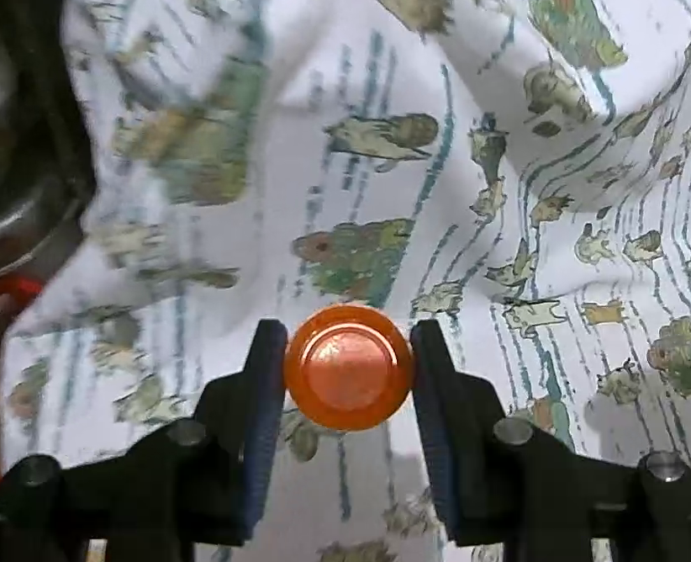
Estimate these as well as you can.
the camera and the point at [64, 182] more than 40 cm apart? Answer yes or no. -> Yes
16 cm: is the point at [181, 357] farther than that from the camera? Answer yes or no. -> Yes
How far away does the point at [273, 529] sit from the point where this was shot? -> About 28 cm
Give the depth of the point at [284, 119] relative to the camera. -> About 22 cm
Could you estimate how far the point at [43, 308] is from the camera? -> About 28 cm
